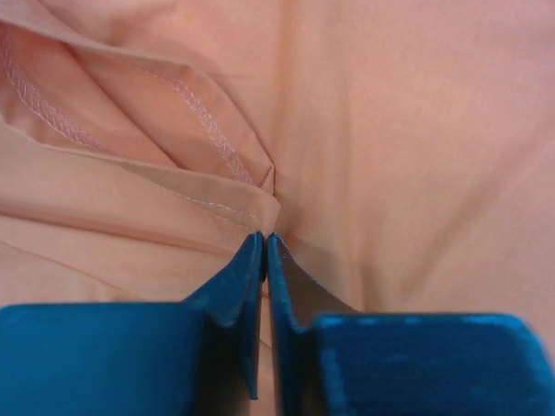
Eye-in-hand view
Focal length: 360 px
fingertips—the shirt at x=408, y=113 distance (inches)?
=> 3.1
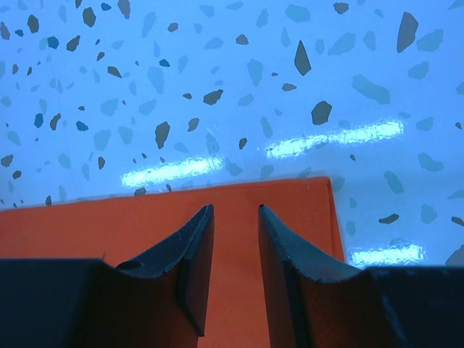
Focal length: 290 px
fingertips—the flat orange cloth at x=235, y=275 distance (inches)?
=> 4.7
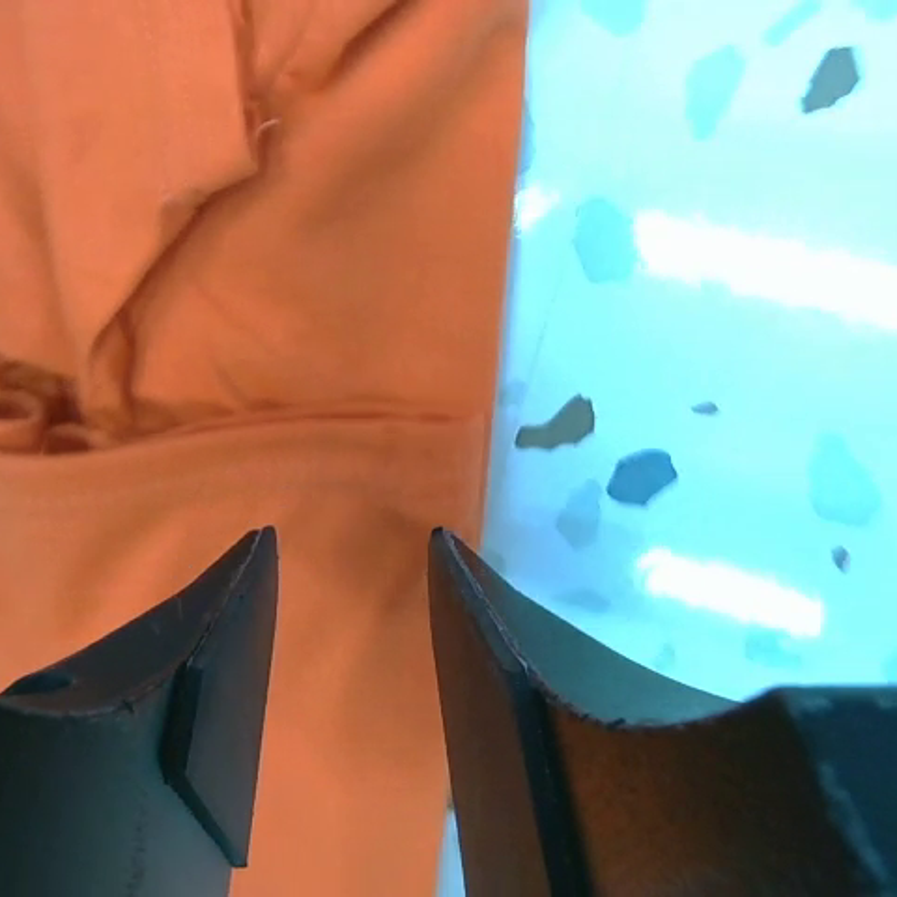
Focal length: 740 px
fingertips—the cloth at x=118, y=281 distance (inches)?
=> 3.0
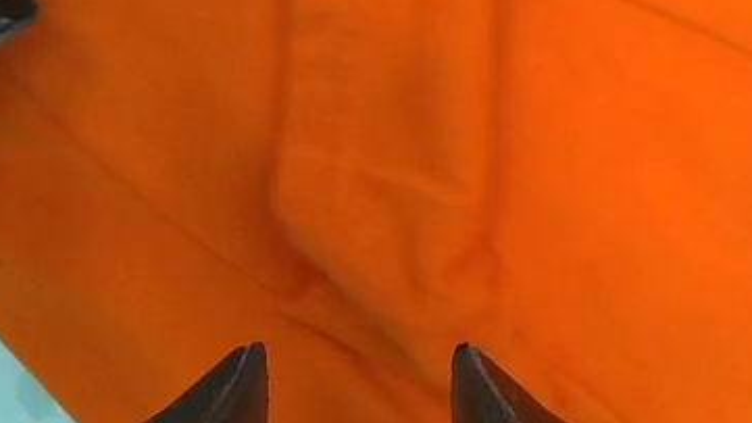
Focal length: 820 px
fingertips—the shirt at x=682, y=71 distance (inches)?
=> 4.9
